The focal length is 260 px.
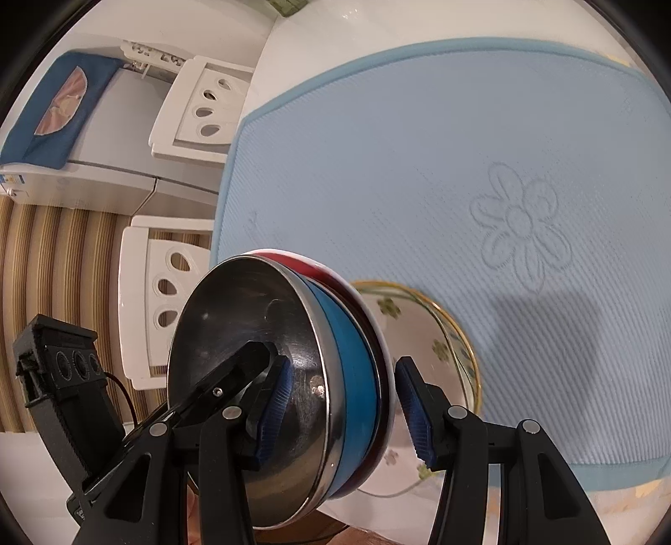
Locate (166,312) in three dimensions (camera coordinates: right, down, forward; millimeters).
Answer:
(-314, 41, 415)

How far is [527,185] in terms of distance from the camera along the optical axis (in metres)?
0.137

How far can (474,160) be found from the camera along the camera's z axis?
16.1 cm

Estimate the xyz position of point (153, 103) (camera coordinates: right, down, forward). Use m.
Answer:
(-0.651, -0.673, 0.576)

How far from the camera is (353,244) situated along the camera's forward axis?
226 millimetres

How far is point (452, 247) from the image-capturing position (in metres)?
0.173

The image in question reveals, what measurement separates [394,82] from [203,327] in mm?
281

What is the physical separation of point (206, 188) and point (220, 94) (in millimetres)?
464

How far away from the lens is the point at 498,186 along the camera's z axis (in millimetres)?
151

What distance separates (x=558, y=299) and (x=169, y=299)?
527mm

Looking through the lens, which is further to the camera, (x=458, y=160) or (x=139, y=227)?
(x=139, y=227)

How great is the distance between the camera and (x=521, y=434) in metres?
0.058

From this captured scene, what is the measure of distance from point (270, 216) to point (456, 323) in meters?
0.232

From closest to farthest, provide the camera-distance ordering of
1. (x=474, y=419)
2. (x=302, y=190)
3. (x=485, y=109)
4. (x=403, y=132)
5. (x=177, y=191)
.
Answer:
(x=474, y=419)
(x=485, y=109)
(x=403, y=132)
(x=302, y=190)
(x=177, y=191)

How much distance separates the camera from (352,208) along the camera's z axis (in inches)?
8.95

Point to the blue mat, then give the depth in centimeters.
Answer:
(460, 147), 16.7 centimeters

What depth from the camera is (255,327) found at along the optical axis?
15.7 cm

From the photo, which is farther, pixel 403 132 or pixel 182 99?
pixel 182 99
